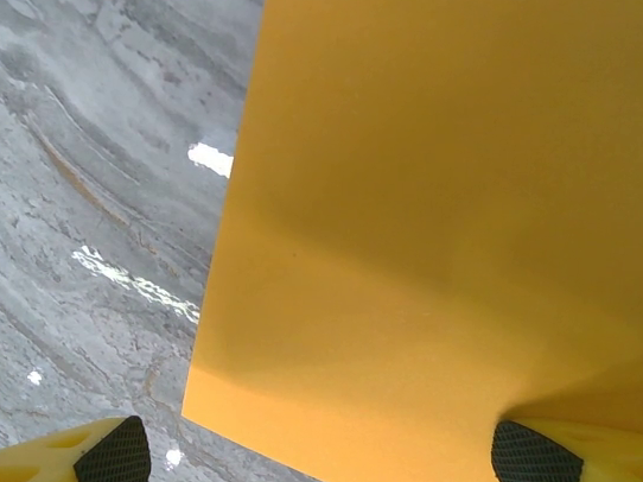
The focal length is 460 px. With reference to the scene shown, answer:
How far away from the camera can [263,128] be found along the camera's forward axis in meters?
0.077

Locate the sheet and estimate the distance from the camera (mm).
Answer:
(476, 210), 71 mm

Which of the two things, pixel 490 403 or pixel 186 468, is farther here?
pixel 186 468

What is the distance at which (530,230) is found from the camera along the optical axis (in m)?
0.070

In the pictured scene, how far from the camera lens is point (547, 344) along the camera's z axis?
0.253ft

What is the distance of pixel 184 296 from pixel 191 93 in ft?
0.142

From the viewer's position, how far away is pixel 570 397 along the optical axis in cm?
8.0

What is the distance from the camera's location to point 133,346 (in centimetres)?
11.4

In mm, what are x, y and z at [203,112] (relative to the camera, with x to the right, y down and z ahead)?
(-20, -22, 79)

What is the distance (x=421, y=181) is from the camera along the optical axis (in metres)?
0.072

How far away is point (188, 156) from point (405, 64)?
0.041 m

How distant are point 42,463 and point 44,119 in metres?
0.063

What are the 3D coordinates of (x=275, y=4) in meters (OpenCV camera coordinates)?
(-0.007, -0.034, 0.068)

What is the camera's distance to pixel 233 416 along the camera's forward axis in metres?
0.113

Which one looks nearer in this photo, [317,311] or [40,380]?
[317,311]

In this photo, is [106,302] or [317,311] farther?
[106,302]

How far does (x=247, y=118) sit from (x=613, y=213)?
5.7 cm

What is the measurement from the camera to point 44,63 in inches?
3.34
